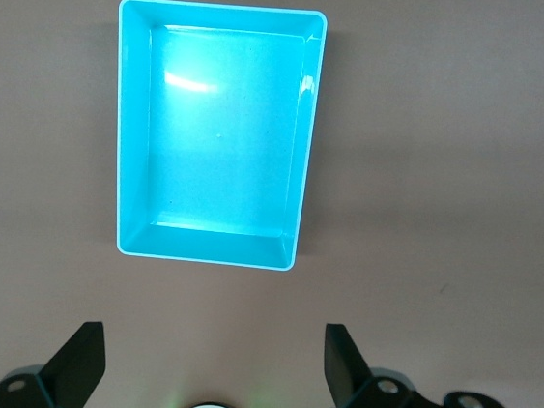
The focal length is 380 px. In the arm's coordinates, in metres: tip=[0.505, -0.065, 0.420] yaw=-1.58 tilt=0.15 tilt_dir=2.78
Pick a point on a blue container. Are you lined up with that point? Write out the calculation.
Blue container: pixel (218, 80)
Spot straight below the gripper: (244, 181)
Gap right in the picture ≈ -0.034 m
Gap up in the picture ≈ 0.151 m
Picture right, in the arm's axes = (cos(yaw), sin(yaw)) = (cos(-1.58), sin(-1.58)) = (-0.009, -1.000)
Picture up, in the arm's axes = (-sin(yaw), cos(yaw)) = (1.000, -0.009)
Move = gap right × picture right + gap up × picture up = -0.034 × (-0.009, -1.000) + 0.151 × (1.000, -0.009) = (0.151, 0.033) m
New position = tip + move = (0.505, -0.065) + (0.151, 0.033) = (0.656, -0.032) m
Length of the move = √(0.151² + 0.033²) = 0.155 m
Lined up (within 0.02 m)? 0.155 ≥ 0.02, so no
